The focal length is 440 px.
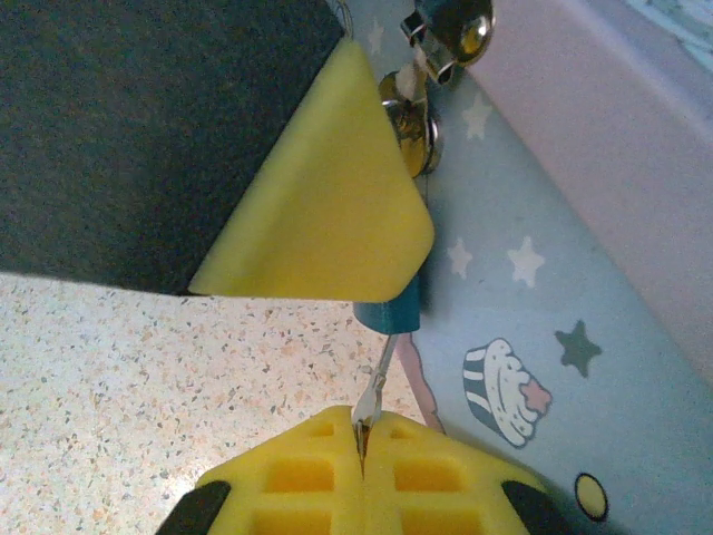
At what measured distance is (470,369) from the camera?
80mm

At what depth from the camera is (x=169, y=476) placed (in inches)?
6.97

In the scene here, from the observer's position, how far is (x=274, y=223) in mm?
50

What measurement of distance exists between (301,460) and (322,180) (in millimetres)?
47

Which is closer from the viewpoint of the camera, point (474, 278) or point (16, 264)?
point (16, 264)

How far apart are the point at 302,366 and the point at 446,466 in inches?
4.60

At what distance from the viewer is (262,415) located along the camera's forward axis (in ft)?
0.581

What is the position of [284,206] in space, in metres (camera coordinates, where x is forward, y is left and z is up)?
(0.050, 0.008, 0.007)

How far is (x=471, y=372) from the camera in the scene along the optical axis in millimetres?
80

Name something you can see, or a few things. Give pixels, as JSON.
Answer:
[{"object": "key", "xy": [377, 390]}]

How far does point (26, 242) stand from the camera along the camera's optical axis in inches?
1.64

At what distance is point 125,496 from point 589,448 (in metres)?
0.188

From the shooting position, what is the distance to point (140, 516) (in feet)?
0.568

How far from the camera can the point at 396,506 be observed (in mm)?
58

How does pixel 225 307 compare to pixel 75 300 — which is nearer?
pixel 225 307

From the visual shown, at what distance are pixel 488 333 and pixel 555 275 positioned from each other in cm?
1.8

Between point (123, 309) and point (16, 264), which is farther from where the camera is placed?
point (123, 309)

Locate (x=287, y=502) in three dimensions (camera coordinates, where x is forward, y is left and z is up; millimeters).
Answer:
(59, 10, -31)
